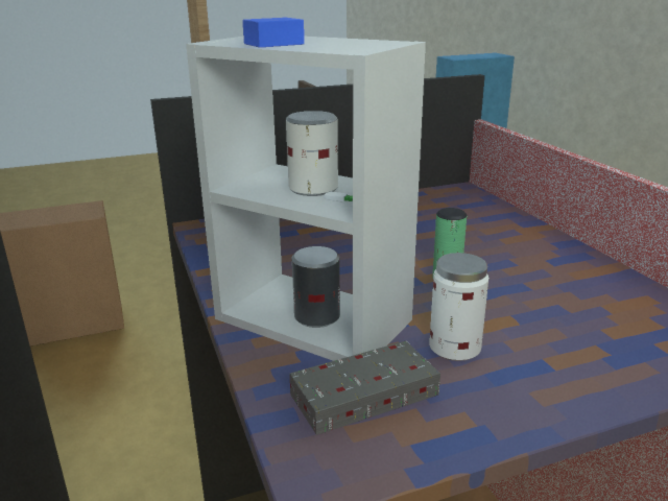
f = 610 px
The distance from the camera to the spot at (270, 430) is 30.2 inches.
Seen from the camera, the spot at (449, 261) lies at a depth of 34.4 inches.
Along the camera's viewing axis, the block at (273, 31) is 31.0 inches out.
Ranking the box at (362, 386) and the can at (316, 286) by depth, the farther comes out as the can.
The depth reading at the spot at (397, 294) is 36.6 inches.
